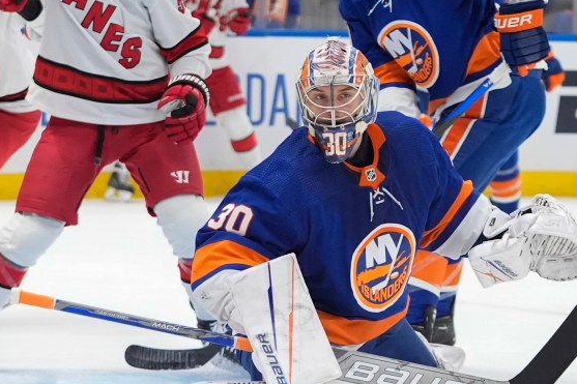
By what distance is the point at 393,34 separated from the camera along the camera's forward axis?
25.9 feet

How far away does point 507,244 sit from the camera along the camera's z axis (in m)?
5.76

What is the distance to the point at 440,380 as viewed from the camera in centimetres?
563

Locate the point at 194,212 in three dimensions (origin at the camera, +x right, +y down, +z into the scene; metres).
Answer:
(-0.24, 0.05, 7.38)

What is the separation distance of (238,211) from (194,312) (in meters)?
3.10

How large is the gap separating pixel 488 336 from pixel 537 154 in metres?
5.78

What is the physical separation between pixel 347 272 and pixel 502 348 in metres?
2.72

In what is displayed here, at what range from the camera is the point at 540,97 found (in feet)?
27.0

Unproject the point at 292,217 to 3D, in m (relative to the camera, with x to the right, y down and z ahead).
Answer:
(0.01, 0.05, 5.44)

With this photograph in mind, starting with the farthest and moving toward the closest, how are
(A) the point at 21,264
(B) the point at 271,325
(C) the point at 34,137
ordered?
(C) the point at 34,137
(A) the point at 21,264
(B) the point at 271,325

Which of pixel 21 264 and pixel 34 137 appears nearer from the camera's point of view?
pixel 21 264

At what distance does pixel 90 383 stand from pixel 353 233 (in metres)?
1.89

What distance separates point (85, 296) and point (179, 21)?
7.53 feet

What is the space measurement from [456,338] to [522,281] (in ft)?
5.88

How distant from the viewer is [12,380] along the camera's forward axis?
24.0 feet

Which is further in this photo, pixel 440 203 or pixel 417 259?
pixel 417 259

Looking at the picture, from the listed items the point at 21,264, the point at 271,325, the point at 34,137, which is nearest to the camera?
the point at 271,325

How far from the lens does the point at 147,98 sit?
7403 millimetres

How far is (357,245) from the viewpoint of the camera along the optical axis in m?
5.54

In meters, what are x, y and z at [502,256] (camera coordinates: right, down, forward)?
(0.42, 0.13, 5.78)

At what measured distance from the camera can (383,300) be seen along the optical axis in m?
5.73

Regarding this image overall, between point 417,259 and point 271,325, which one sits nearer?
point 271,325

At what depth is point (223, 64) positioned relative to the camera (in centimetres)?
1363
